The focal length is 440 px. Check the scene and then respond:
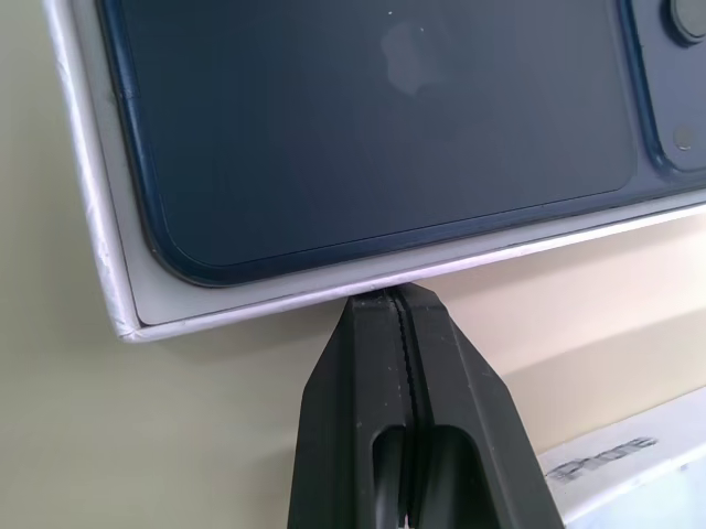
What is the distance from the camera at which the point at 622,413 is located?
144 millimetres

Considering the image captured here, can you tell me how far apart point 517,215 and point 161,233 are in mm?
76

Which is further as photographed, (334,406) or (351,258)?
(351,258)

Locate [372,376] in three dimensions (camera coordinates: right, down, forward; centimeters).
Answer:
(0.4, 1.6, 6.4)

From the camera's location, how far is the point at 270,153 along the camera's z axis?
8.3cm

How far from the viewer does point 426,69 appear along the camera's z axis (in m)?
0.093

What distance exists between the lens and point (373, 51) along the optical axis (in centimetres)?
9.0

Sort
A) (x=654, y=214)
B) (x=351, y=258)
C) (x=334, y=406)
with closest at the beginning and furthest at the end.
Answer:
(x=334, y=406)
(x=351, y=258)
(x=654, y=214)

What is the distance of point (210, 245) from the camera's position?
80 millimetres

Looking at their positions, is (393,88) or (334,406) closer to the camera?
(334,406)

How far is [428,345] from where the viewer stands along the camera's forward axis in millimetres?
69

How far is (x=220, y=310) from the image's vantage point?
84mm

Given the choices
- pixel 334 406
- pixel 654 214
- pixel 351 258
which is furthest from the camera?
pixel 654 214

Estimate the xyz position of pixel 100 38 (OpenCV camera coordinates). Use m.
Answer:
(-0.044, -0.041, 0.078)

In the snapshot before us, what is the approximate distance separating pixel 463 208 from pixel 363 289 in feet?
0.097

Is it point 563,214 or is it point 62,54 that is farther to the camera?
point 563,214

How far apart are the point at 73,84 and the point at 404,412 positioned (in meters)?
0.078

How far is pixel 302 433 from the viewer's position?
0.198 feet

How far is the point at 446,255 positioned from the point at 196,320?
53 mm

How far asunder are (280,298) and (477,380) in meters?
0.040

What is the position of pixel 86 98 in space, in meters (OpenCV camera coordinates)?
(-0.046, -0.029, 0.076)

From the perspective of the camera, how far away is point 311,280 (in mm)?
87
